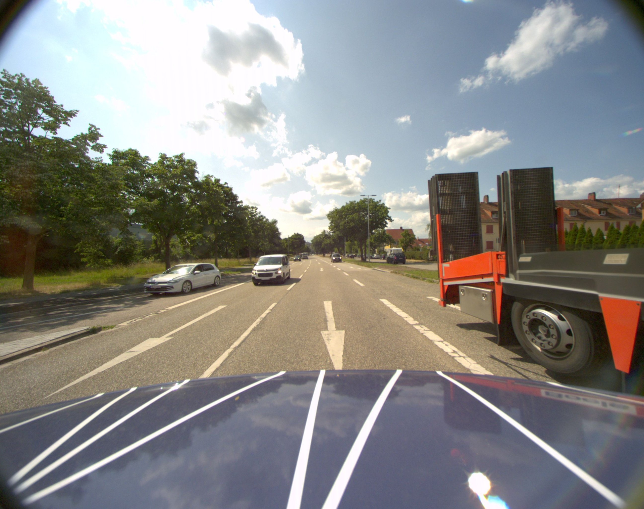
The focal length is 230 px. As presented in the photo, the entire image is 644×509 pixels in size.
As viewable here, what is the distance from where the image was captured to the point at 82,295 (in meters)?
11.0

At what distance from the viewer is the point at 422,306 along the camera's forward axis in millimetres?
6865

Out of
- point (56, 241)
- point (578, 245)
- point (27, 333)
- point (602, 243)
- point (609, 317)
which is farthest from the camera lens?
point (56, 241)

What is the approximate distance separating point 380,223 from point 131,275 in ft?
102

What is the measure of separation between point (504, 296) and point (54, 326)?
10.6 m

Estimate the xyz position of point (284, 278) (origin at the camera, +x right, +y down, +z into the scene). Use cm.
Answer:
(-235, 131, 1383)

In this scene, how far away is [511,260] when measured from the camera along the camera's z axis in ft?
15.6

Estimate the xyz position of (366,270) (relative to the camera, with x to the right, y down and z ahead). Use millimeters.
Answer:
(4172, 1268, 21803)

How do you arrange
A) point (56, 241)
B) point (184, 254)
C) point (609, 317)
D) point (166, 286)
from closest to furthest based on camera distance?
point (609, 317) → point (166, 286) → point (56, 241) → point (184, 254)

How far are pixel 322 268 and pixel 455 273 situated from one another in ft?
78.2

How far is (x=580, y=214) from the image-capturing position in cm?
3856

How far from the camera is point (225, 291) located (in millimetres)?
12043

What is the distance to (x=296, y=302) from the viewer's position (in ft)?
26.7

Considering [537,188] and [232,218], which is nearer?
[537,188]

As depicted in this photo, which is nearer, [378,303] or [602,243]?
[378,303]

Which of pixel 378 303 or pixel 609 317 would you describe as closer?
pixel 609 317

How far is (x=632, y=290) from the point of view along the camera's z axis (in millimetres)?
1718

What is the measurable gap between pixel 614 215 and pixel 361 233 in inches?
1702

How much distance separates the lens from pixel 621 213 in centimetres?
3859

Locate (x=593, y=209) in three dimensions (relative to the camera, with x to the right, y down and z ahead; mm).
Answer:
(46578, -8211, 38978)

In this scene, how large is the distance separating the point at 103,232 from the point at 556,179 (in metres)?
19.6

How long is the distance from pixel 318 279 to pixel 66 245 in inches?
1165

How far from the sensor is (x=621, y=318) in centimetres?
185
